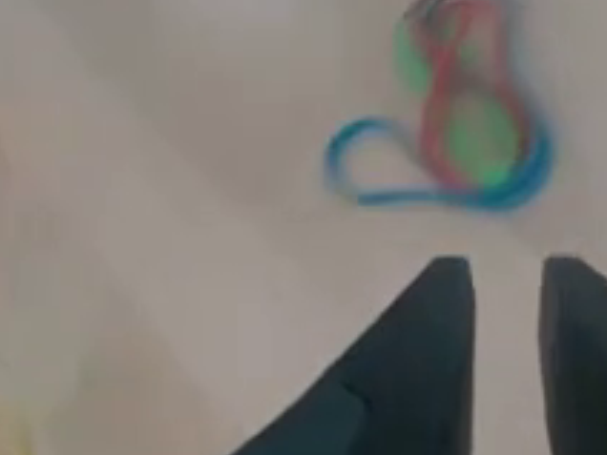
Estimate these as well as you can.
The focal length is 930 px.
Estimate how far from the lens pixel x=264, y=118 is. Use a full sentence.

The camera is separated from pixel x=264, y=118 by 32.1 centimetres.

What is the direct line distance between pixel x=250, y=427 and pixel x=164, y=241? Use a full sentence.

The estimated distance from pixel x=164, y=241 to pixel x=250, y=427 is 7.5 centimetres.

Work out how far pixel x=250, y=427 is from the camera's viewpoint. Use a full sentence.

The range from the camera to pixel x=250, y=427 is 27.6 centimetres.

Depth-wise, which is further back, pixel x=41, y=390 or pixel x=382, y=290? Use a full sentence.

Comparing pixel x=41, y=390 with pixel x=382, y=290, the object at greater depth is pixel x=41, y=390.

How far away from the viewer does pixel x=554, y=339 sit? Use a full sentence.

The z-distance from the camera to pixel x=554, y=339 is 9.7 centimetres.

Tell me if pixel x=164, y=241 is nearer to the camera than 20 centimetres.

No.

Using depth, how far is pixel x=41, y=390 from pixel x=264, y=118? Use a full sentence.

distance from pixel x=41, y=390 to pixel x=264, y=118 is roughly 11.4 centimetres

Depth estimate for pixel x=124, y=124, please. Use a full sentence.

Pixel x=124, y=124 lies at roughly 35.1 centimetres from the camera.

